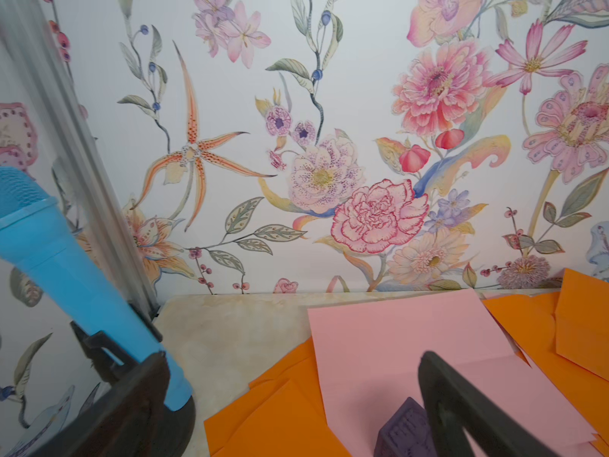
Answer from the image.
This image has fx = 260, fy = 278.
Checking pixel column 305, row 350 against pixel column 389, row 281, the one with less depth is pixel column 305, row 350.
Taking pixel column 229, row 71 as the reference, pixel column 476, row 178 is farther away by 0.078 m.
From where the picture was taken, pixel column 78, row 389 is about 0.364 m away.
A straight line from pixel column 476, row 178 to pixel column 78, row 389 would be 0.665 m long.
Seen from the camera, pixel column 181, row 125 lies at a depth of 0.357 m.
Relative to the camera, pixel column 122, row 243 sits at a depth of 0.431 m.
